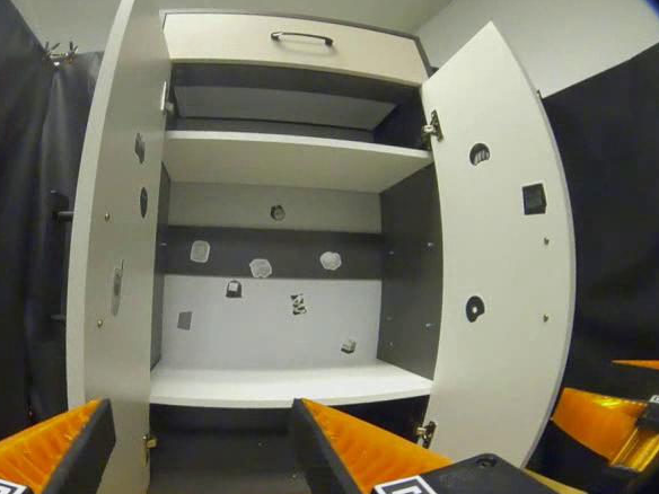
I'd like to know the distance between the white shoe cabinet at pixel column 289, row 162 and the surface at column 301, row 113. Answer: About 210 mm.
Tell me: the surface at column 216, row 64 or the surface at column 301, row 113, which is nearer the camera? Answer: The surface at column 216, row 64 sits closer.
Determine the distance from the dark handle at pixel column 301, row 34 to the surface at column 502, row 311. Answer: I'd say 600 mm.
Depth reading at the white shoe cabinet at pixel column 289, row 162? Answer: It's 661 mm away.
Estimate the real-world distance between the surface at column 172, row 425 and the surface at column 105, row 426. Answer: Estimated: 735 mm.
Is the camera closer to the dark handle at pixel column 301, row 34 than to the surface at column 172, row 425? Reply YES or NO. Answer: YES
